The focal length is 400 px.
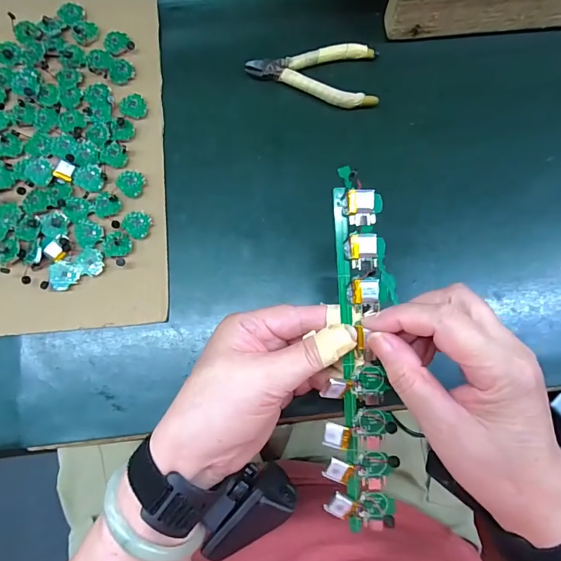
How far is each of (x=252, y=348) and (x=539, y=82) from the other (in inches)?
15.47

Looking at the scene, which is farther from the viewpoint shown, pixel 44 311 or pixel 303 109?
pixel 303 109

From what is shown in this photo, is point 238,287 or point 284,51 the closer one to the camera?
point 238,287

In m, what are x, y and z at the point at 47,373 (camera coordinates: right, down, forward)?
(-0.195, 0.078, 0.330)

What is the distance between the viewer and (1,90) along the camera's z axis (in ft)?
1.213

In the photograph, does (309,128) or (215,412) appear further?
(309,128)

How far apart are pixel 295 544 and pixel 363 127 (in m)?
0.365

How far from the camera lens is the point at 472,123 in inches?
15.12

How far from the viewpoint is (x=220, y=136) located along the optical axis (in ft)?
1.238

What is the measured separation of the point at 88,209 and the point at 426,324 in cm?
29.6

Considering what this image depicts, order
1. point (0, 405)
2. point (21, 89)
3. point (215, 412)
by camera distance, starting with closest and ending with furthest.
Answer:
1. point (215, 412)
2. point (0, 405)
3. point (21, 89)

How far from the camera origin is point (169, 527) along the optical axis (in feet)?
0.720

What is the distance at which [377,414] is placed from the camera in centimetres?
25.3

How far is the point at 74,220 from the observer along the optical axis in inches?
13.63

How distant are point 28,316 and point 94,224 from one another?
0.094 m

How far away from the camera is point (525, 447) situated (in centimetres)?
19.5

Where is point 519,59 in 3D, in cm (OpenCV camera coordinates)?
(24.2, -22.4, 40.0)

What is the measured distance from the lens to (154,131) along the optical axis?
0.372m

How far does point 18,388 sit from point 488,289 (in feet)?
1.357

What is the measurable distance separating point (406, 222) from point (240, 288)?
0.164 meters

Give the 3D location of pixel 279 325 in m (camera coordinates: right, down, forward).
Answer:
(-0.001, 0.029, 0.249)

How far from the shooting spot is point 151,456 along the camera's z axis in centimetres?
22.5

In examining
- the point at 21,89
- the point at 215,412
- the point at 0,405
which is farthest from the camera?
the point at 21,89
